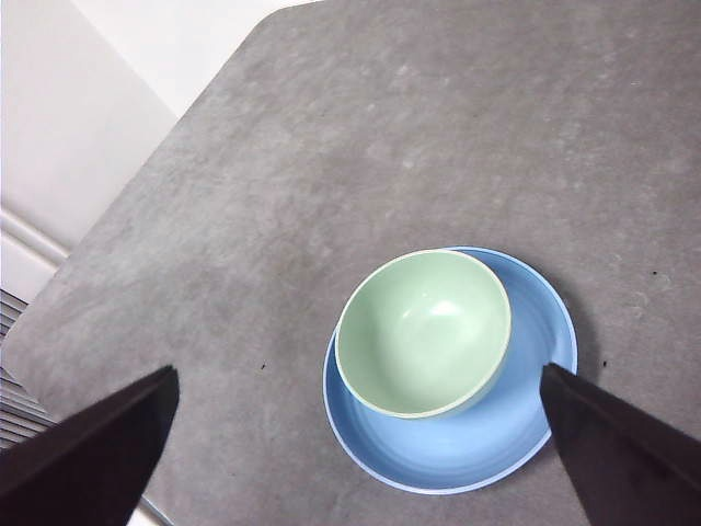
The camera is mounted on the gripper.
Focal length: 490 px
The plate at pixel (531, 421) closer than 0.2 m to the fingertips? Reply YES or NO.
Answer:
NO
what is distance of the bowl at pixel (424, 332) to the camera
Answer:
roughly 0.419 m
quick check: the bowl at pixel (424, 332) left or right of the tool tip
Answer:
right
